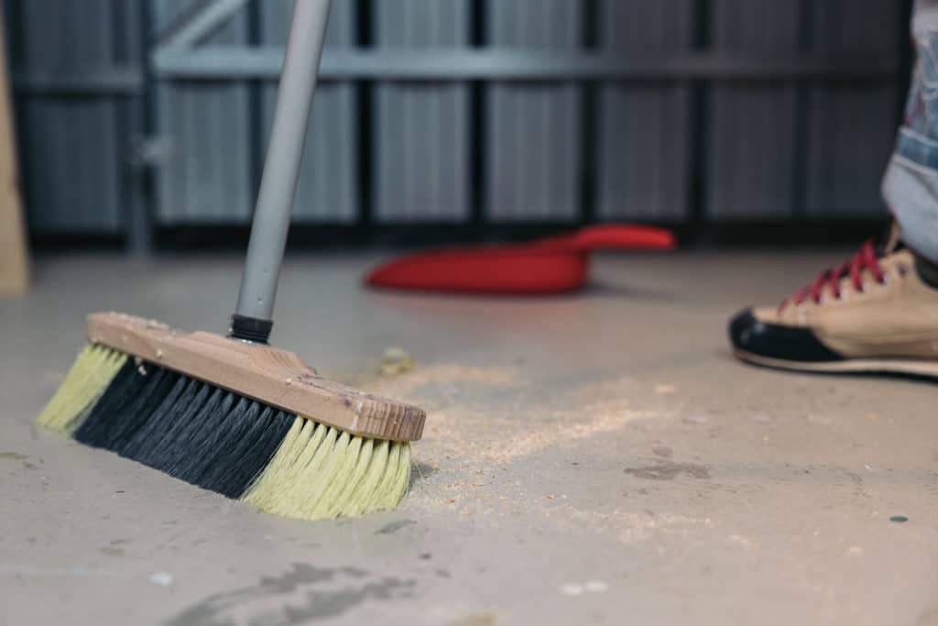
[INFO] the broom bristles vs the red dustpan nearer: The broom bristles
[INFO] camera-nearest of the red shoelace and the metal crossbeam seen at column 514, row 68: The red shoelace
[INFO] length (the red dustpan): 1 foot
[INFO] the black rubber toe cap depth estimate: 4 feet
